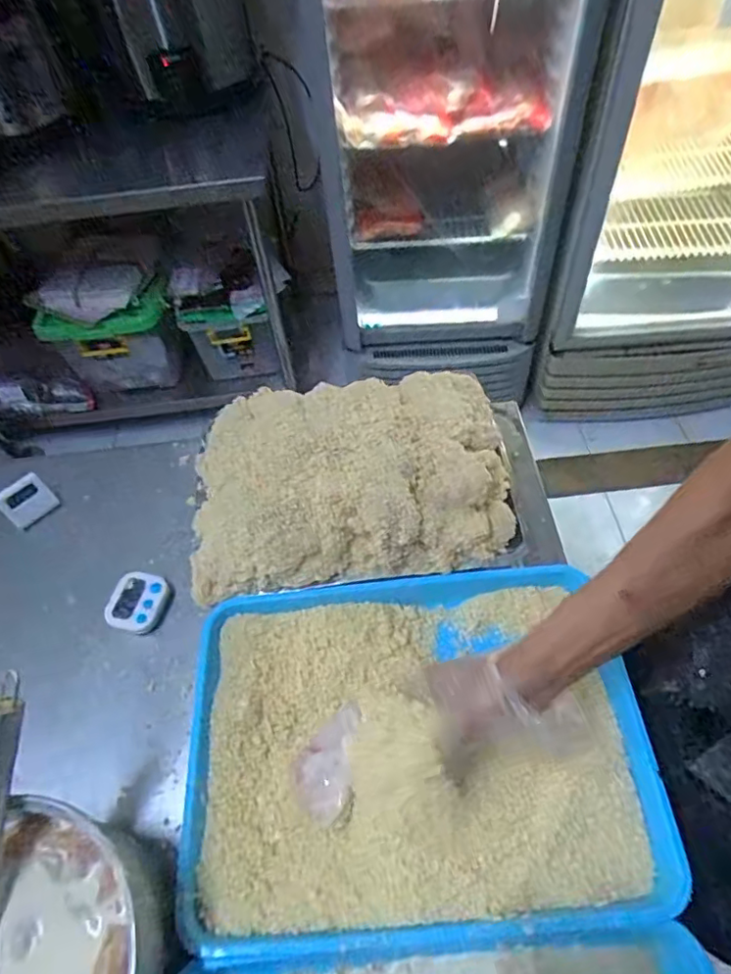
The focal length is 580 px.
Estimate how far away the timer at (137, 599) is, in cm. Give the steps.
Edge pixels: (152, 574), (125, 632)
True size ≈ 7.4 cm
Size in the image = sqrt((152 - 125)^2 + (632 - 574)^2) = 64 px
Distance from the camera = focal length * true size / size in the image = 580 * 7.4 / 64 = 67.1 cm
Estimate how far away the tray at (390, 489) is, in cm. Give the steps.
Edge pixels: (191, 527), (539, 477)
True size ≈ 41.1 cm
Size in the image = sqrt((539 - 191)^2 + (527 - 477)^2) = 352 px
Distance from the camera = focal length * true size / size in the image = 580 * 41.1 / 352 = 67.7 cm
